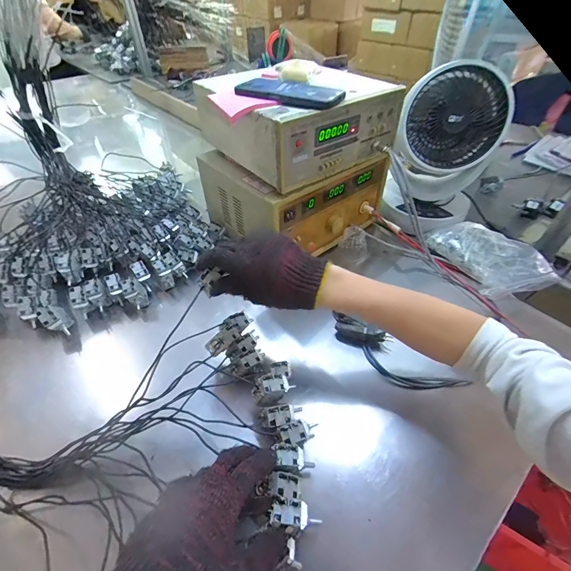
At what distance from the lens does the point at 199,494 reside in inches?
11.10

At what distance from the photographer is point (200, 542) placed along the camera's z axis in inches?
9.79

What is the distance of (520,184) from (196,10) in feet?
5.455

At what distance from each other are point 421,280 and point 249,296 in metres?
0.389

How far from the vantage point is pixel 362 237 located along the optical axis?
661 mm

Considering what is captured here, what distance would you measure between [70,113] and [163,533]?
2834mm

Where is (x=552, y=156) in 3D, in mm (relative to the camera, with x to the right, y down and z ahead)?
(823, -396, 981)

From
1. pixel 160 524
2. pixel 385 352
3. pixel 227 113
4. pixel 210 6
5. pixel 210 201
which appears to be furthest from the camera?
pixel 210 6

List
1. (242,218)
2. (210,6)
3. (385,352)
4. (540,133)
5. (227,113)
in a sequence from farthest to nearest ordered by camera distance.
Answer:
(210,6) → (540,133) → (242,218) → (385,352) → (227,113)

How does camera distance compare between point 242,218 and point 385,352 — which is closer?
point 385,352

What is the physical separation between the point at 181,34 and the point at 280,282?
213.1 cm

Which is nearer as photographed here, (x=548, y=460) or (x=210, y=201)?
(x=548, y=460)

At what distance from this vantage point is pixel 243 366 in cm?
44.1

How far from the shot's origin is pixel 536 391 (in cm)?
28.2

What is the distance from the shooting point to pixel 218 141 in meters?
0.590

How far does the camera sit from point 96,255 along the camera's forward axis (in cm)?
62.4

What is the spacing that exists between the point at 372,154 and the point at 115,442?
0.597 m

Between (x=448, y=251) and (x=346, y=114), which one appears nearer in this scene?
(x=346, y=114)

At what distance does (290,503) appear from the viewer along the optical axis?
0.331m

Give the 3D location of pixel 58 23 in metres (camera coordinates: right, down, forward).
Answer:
(-1.356, -1.569, 1.906)

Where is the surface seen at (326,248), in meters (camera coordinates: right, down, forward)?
(0.090, -0.081, 0.695)

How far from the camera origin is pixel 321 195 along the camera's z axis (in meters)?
0.579

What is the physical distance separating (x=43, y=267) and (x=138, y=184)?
0.312 meters
